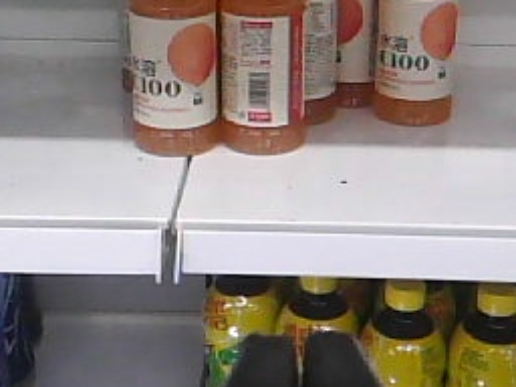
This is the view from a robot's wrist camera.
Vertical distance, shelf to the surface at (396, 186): 0.0in.
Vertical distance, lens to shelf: 12.1in.
